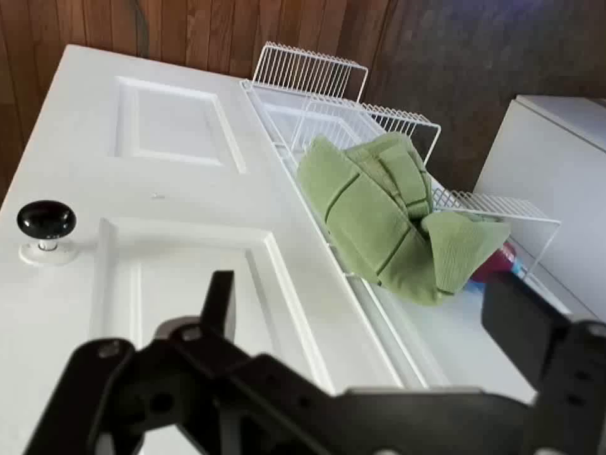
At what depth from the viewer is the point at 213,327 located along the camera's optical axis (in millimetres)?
121

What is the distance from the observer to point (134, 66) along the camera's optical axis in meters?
1.048

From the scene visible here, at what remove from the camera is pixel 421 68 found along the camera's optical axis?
4.431 ft

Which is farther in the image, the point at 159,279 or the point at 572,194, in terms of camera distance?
the point at 572,194

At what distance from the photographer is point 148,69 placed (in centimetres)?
104.3

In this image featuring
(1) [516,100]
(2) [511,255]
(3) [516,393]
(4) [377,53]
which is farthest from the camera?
(1) [516,100]

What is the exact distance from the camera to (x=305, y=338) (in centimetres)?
47.9

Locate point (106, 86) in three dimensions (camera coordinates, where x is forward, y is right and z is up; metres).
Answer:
(0.916, -0.398, 0.286)

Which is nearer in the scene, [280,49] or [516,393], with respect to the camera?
[516,393]

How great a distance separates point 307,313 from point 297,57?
0.908 metres

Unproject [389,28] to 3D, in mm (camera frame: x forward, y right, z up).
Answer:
(1265, 229, 534)

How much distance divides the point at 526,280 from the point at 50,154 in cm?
70.3

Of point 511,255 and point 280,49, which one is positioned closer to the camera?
point 511,255

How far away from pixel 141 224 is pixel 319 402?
521 millimetres

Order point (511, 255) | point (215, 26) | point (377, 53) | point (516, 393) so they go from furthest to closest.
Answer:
1. point (377, 53)
2. point (215, 26)
3. point (511, 255)
4. point (516, 393)

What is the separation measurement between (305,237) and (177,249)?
0.178 metres

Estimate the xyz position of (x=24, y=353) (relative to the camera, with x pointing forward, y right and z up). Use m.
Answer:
(0.372, -0.232, -0.105)

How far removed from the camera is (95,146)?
694 millimetres

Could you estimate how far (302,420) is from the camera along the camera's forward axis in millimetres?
80

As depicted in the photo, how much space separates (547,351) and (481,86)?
145.1 cm

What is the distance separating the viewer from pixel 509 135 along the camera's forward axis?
1435 mm

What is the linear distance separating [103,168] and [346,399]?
64.2 cm

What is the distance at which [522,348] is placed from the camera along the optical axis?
14.0 centimetres
